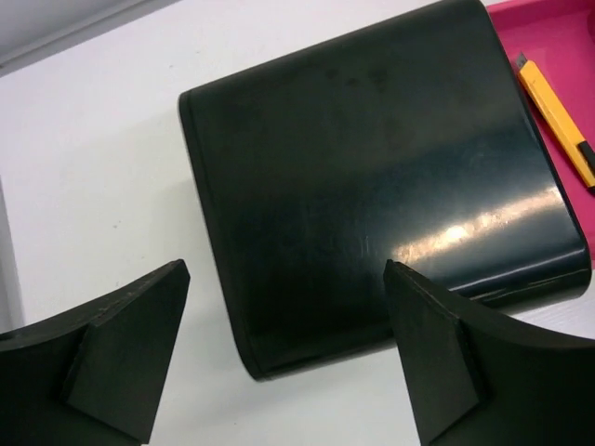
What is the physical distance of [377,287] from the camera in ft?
0.623

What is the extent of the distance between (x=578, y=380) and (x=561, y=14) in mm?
303

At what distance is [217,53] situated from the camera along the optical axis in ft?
1.415

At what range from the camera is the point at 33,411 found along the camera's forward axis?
6.4cm

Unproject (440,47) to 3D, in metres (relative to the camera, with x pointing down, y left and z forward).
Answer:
(-0.099, -0.078, 0.203)

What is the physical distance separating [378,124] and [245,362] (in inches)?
5.95

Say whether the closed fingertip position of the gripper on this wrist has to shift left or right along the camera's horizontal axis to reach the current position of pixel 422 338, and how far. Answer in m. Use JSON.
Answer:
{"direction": "right", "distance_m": 0.043}

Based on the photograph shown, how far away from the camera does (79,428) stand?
77mm

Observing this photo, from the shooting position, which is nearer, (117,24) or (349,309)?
(349,309)

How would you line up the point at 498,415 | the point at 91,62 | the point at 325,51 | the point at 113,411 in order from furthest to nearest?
the point at 91,62 → the point at 325,51 → the point at 113,411 → the point at 498,415

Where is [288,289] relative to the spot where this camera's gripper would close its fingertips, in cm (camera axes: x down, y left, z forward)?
(1.7, 0.0, 4.7)

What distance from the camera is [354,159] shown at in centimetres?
20.1

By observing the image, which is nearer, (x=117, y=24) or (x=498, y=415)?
(x=498, y=415)

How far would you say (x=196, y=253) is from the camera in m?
0.402

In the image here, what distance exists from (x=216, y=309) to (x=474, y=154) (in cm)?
29.9

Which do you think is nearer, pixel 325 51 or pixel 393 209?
pixel 393 209

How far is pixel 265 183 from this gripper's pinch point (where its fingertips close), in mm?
72

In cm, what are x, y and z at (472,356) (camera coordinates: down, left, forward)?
(2.8, -3.7, 7.7)

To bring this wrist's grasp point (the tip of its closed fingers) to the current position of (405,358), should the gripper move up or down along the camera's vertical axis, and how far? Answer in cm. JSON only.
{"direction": "down", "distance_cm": 2.7}

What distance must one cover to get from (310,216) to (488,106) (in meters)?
0.112

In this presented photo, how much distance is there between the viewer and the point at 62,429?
2.86 inches

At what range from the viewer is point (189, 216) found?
1.342 ft

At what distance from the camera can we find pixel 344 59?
0.211m

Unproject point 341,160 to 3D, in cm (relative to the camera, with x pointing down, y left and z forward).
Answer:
(-3.5, -2.2, 20.2)

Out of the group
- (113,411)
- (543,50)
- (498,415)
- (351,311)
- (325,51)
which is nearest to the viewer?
(498,415)

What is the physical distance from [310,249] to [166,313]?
9.0 centimetres
